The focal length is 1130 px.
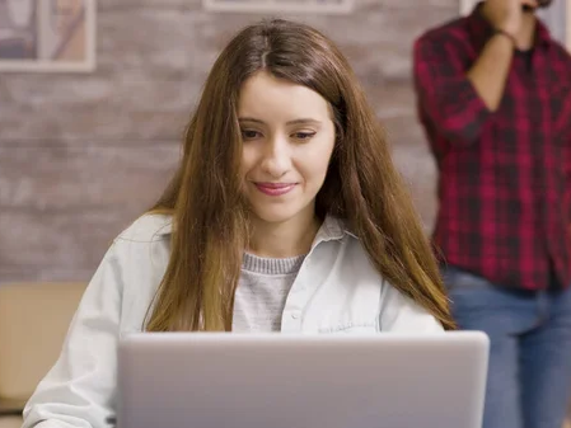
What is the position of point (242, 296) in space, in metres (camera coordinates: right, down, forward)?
(-0.07, 0.13, 1.78)

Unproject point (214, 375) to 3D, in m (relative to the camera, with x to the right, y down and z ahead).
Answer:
(-0.08, 0.17, 1.20)

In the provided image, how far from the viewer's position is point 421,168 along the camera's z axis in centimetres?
421

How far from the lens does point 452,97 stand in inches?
158

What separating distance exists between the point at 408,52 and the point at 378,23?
0.52ft

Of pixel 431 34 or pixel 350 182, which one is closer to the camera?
pixel 350 182

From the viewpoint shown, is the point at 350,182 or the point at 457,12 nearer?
the point at 350,182

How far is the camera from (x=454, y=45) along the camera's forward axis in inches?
161

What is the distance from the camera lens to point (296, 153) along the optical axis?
1.73 meters

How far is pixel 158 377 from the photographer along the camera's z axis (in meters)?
1.20

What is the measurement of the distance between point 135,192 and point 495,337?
1391 mm

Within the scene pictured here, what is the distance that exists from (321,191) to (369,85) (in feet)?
7.76

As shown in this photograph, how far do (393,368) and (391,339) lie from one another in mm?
34

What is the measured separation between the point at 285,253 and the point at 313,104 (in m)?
0.25

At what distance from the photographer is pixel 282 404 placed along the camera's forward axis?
122 centimetres

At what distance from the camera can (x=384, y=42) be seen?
13.8 ft

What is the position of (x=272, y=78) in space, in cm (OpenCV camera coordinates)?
(-2, -21, 171)

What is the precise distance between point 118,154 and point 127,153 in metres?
0.03

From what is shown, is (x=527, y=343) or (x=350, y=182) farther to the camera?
(x=527, y=343)

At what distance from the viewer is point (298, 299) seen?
176 cm

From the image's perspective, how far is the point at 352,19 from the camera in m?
4.18
